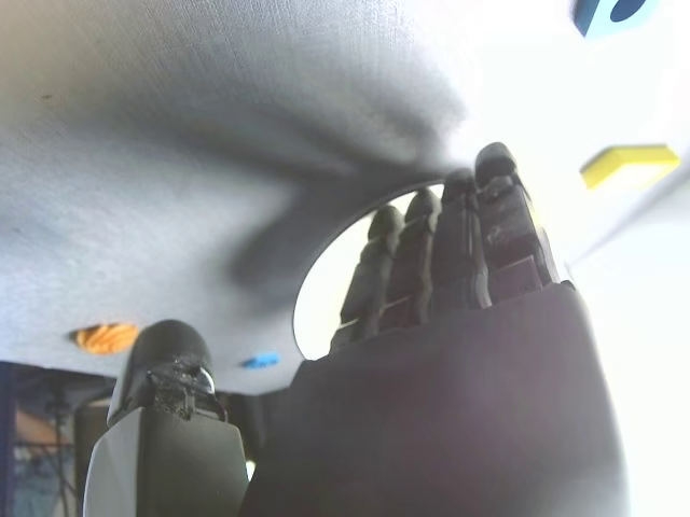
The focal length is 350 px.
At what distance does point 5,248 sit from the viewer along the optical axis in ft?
0.519

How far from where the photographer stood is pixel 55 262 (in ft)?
0.588

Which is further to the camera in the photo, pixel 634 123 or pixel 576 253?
pixel 576 253

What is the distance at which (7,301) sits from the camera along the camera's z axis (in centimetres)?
19.8

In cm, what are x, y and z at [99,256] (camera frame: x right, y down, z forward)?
(-14.2, -0.9, 18.6)

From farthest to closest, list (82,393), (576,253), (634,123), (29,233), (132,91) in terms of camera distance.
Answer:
(82,393) → (576,253) → (634,123) → (29,233) → (132,91)

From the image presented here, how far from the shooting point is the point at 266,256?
0.788ft

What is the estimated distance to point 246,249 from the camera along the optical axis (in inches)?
8.82

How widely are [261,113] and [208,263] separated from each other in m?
0.122

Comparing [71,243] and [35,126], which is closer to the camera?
[35,126]

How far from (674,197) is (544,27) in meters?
0.351

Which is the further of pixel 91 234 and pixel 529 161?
pixel 529 161

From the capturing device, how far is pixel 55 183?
13.5 cm

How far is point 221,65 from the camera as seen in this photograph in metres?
0.114

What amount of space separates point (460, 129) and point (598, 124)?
10.3cm

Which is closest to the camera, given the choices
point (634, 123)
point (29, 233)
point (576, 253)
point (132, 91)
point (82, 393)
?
point (132, 91)

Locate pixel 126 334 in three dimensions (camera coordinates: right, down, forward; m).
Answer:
(-0.193, 0.047, 0.281)

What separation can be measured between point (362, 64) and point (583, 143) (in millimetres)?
177

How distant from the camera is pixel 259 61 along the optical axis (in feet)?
0.383

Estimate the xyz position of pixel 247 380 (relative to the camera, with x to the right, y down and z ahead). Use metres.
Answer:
(-0.230, 0.201, 0.672)

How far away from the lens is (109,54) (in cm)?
10.0

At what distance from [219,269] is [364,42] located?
6.74 inches

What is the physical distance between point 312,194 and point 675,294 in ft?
1.488
